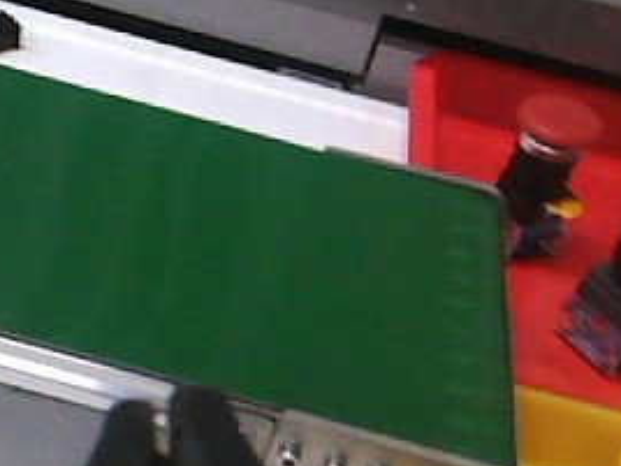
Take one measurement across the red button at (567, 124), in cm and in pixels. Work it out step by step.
Actual size ≈ 3.5 cm
Endpoints: (520, 109), (599, 135)
Apparent size = sqrt((599 - 520)^2 + (135 - 109)^2) = 83 px
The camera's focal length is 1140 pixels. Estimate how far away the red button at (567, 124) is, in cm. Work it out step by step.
Distance from the camera = focal length * actual size / apparent size = 1140 * 3.5 / 83 = 48.1 cm
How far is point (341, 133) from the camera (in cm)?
61.6
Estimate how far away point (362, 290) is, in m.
0.410
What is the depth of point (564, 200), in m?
0.528
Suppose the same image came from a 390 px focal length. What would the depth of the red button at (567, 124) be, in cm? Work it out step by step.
Distance from the camera = focal length * actual size / apparent size = 390 * 3.5 / 83 = 16.4 cm
